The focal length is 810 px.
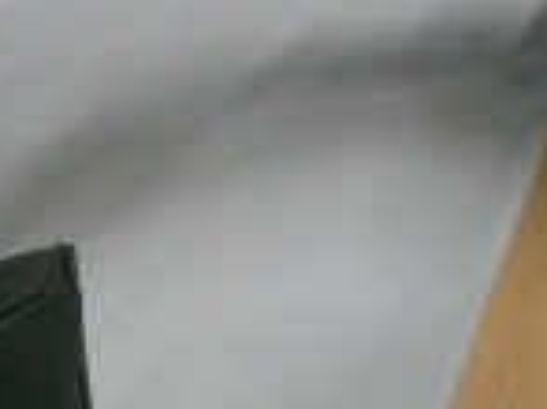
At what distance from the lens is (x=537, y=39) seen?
1.054ft

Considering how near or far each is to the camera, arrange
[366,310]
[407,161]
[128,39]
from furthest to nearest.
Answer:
[128,39] > [407,161] > [366,310]

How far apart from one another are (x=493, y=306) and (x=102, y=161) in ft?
0.411

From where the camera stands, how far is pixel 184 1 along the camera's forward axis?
13.40 inches

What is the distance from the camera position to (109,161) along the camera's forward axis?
10.01 inches

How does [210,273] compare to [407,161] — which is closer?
[210,273]

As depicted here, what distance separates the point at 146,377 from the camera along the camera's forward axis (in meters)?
0.188

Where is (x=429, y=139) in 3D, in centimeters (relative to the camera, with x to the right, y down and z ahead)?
(5.2, -2.1, 26.5)

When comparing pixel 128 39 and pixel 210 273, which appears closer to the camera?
pixel 210 273

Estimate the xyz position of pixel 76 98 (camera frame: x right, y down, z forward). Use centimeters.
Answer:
(-6.5, -3.5, 28.3)

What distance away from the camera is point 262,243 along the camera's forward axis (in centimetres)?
22.5

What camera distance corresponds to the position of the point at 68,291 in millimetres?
94

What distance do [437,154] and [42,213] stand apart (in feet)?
0.397

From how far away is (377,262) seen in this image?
21.9 cm

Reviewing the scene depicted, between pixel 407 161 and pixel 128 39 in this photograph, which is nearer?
pixel 407 161

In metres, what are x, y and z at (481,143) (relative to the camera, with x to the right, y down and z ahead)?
(0.069, -0.020, 0.264)

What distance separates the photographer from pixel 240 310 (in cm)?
20.5

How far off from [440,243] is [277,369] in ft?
0.211

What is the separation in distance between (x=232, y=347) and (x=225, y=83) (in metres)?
0.123

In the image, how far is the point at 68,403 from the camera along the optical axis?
0.094 metres

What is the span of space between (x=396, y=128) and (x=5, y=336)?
0.669 feet

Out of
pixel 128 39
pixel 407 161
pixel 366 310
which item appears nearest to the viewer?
pixel 366 310
